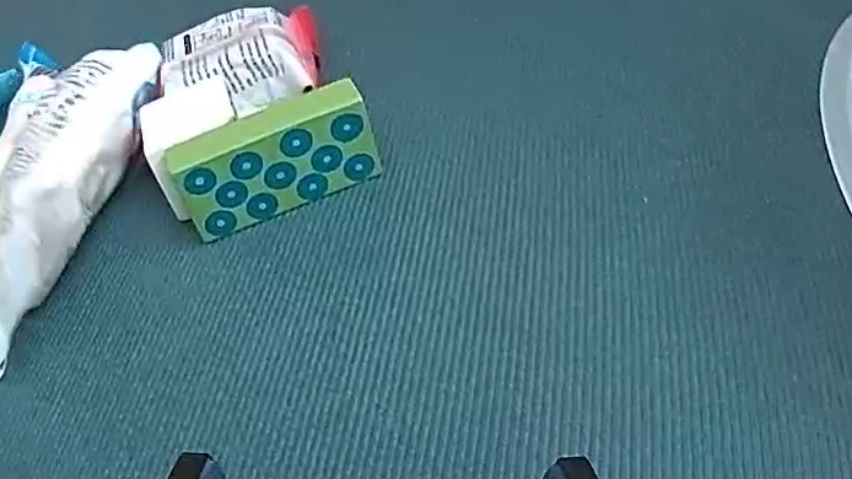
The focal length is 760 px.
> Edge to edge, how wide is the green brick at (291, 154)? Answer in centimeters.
3 centimeters
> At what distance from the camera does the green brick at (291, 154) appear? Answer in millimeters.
217 millimeters
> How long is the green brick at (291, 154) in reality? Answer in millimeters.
58 millimeters
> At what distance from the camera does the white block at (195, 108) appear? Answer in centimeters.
23 centimeters
